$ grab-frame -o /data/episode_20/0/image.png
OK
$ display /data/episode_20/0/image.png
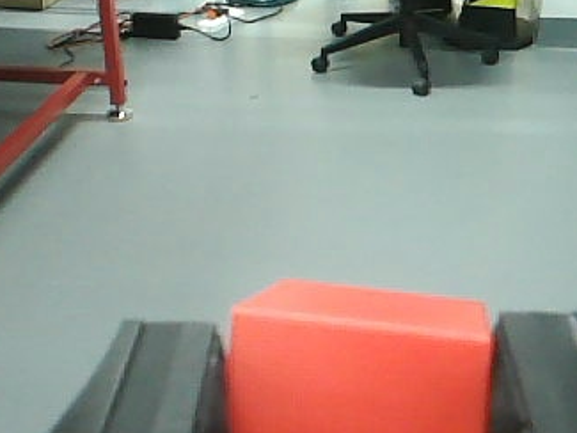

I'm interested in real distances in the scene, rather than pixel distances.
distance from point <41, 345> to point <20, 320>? 0.3 ft
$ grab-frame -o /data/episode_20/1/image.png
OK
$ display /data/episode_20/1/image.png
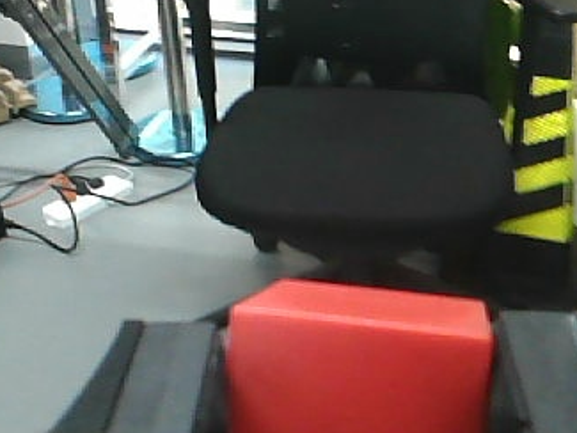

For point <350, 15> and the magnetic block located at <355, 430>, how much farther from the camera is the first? 4.8 ft
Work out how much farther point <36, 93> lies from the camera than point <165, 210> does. 1.7 ft
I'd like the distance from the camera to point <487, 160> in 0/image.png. 7.6 ft
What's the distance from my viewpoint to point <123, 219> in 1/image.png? 6.8 ft
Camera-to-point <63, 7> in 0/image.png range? 11.8 ft
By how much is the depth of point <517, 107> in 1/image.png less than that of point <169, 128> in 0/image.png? 3.7 ft
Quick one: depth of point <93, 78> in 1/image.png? 6.8 ft
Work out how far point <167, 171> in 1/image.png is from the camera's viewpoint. 7.4 ft
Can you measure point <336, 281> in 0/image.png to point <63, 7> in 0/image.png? 7.3 ft
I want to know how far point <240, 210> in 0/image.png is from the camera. 7.1 ft
